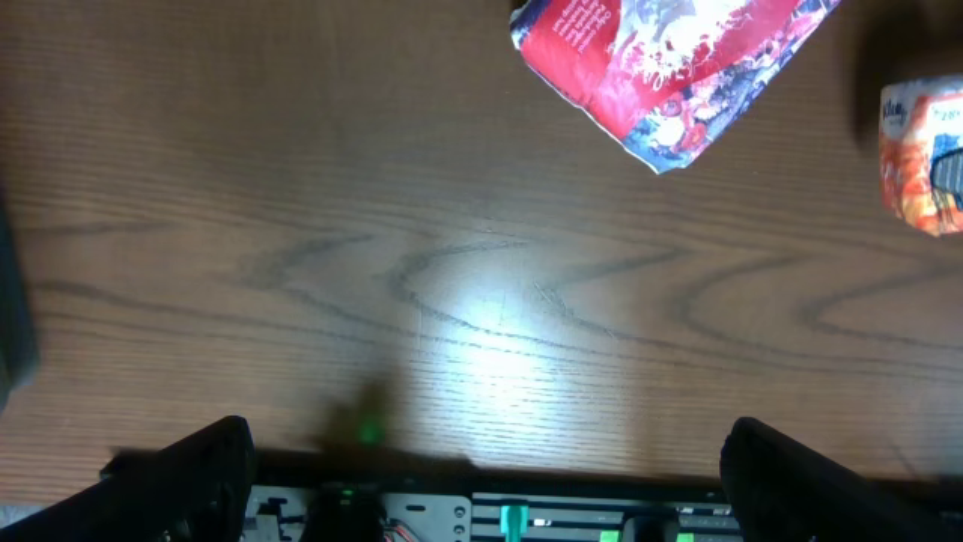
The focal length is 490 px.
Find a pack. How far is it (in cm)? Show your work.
Position in the image: (926, 158)
Edge pixels: (920, 79), (920, 229)
Span in pixels = 229 - 79 = 150 px
Actual span ≈ 8.0 cm
Depth = focal length · actual span / span in pixels = 490 · 8.0 / 150 = 26.1 cm
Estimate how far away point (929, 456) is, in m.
0.398
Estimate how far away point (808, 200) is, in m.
0.329
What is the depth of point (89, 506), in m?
0.061
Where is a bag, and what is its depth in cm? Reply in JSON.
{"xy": [661, 68], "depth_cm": 24.9}
